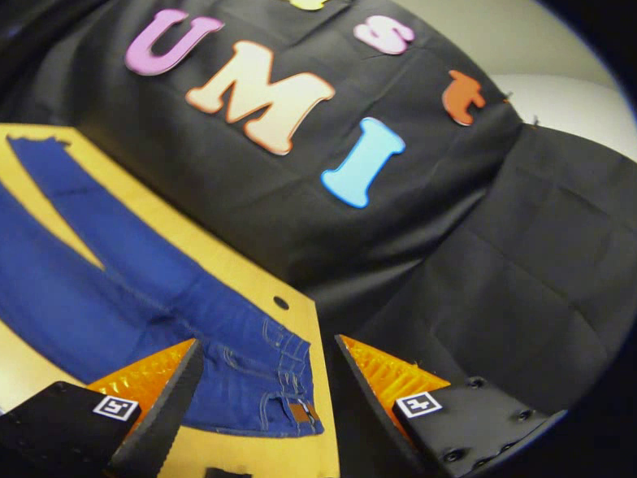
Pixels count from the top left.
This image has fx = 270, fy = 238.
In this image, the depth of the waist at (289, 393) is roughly 36.8 cm.
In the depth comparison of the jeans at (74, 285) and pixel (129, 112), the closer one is the jeans at (74, 285).
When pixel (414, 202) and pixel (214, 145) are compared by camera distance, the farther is pixel (414, 202).
